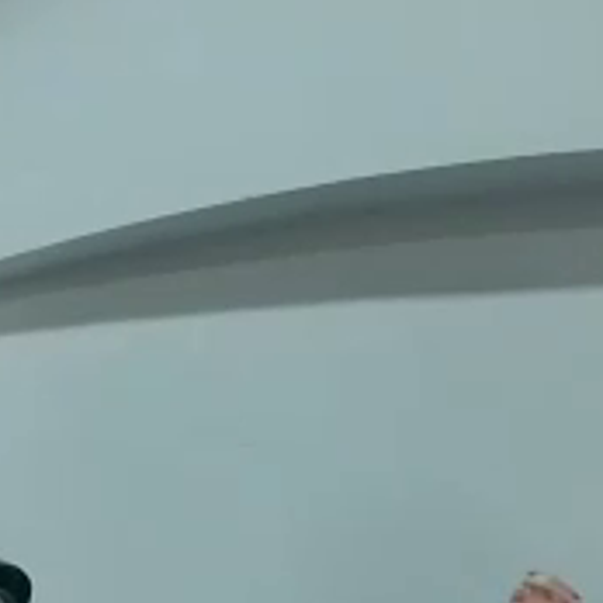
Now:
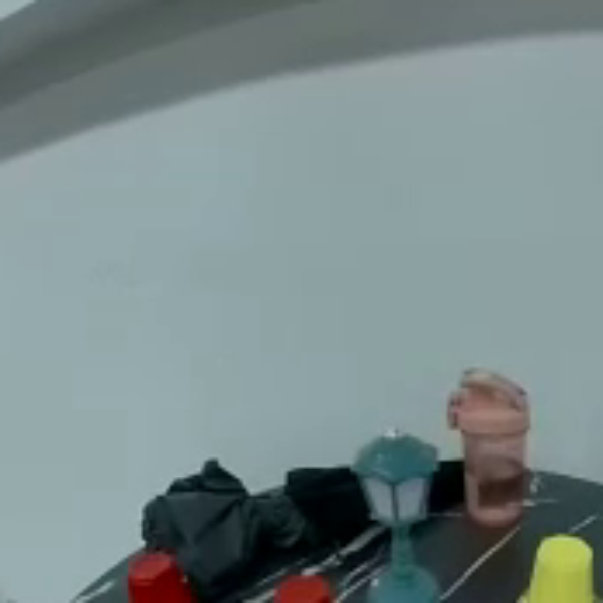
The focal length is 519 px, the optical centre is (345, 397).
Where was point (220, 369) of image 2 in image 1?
[310, 536]
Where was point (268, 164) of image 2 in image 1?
[380, 372]
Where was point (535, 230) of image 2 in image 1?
[600, 454]
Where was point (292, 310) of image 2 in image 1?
[383, 496]
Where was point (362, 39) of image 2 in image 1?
[469, 279]
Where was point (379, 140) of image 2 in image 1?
[475, 365]
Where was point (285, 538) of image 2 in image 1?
out of view
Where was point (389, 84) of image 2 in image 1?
[488, 320]
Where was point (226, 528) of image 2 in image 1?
out of view
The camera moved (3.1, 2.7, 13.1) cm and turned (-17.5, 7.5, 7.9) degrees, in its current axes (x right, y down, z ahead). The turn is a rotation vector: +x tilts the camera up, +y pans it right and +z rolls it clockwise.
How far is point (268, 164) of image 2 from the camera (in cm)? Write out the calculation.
In image 1: (380, 372)
Lens distortion: too large to triangulate
Depth ≈ 72.5 cm
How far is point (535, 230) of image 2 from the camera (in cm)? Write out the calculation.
In image 1: (600, 454)
Lens distortion: too large to triangulate
Depth ≈ 66.9 cm
